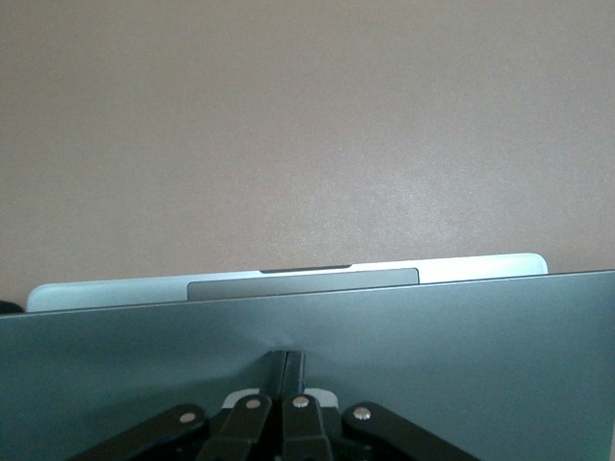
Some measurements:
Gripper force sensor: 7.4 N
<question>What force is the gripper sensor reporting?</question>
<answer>7.4 N</answer>
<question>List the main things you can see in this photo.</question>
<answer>A thin silver laptop-like object, a grey surface, a black gripper</answer>
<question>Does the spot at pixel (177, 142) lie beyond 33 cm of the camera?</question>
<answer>no</answer>
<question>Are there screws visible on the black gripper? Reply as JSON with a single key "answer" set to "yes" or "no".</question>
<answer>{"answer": "yes"}</answer>
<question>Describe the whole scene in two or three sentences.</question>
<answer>A black gripper with visible screws reaches in from the bottom of the view, in front of a smooth dark grey surface. Beyond the edge of that surface lies a thin silver object that looks like a closed or partly hidden laptop. The background is a plain beige-brown surface.</answer>
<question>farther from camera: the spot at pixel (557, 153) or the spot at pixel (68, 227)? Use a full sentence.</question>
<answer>Of the spot at pixel (557, 153) and the spot at pixel (68, 227), the more distant from the viewpoint is the spot at pixel (557, 153).</answer>
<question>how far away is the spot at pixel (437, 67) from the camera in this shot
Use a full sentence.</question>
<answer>The scene depth at the spot at pixel (437, 67) is 24.3 cm.</answer>
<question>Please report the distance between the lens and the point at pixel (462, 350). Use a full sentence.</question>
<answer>In camera coordinates, the point at pixel (462, 350) has a depth of 17.2 cm.</answer>
